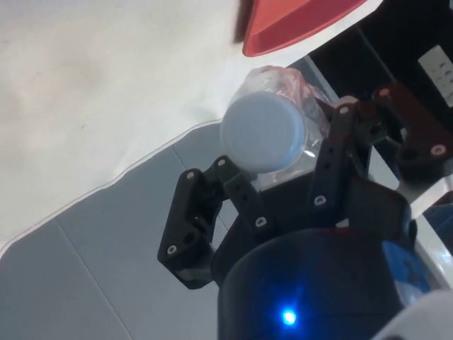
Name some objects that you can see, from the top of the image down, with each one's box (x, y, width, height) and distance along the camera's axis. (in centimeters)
- red plastic tray: [243, 0, 123, 57]; 46.5 cm
- white power strip: [418, 45, 35, 63]; 193.6 cm

